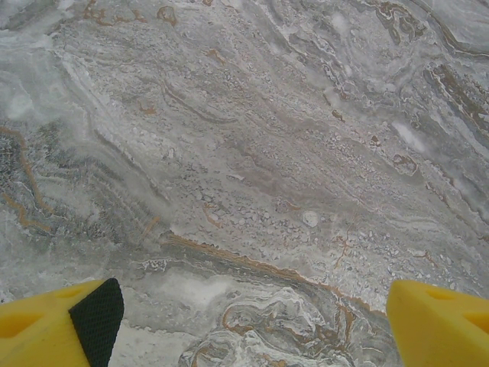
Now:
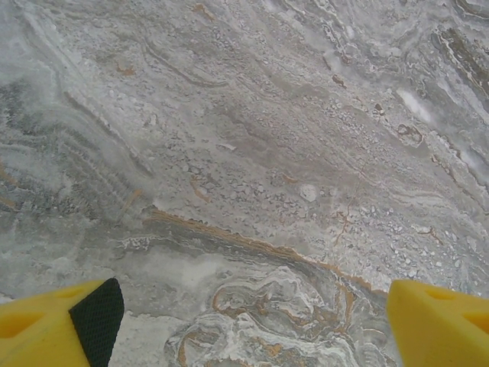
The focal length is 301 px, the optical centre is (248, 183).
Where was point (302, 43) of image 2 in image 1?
[304, 81]
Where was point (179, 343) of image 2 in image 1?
[192, 358]
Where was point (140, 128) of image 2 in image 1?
[159, 161]
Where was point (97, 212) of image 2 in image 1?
[121, 236]
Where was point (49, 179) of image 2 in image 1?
[80, 207]
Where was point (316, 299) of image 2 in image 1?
[318, 318]
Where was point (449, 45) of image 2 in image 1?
[441, 80]
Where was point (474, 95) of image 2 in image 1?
[466, 126]
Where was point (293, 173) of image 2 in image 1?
[296, 200]
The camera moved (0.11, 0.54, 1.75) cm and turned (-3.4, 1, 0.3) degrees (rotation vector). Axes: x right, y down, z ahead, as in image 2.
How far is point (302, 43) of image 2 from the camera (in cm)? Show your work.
Same point in image 1: (304, 81)
Lens distortion: small
With the camera's turn undone = (304, 81) rotated by (3.4, -1, -0.3) degrees = (299, 61)
Parallax in y = 61 − 43 = 18 px
Pixels from centre = 61 − 183 = -122 px
Depth = (focal length × move down − pixels from centre × move ahead) ÷ parallax = (301 × 0.54 − (-122) × 1.75) ÷ 18 = (162.54 − (-213.5)) ÷ 18 = 376.04 ÷ 18 = 20.9 cm
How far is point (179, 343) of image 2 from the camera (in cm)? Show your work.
Same point in image 1: (192, 358)
Lens distortion: small
With the camera's turn undone = (192, 358) rotated by (3.4, -1, -0.3) degrees = (189, 336)
Parallax in x = 189 − 179 = 10 px
Pixels from centre = 189 − 248 = -59 px
Depth = (focal length × move right − pixels from centre × move ahead) ÷ parallax = (301 × 0.11 − (-59) × 1.75) ÷ 10 = (33.11 − (-103.25)) ÷ 10 = 136.36 ÷ 10 = 13.6 cm
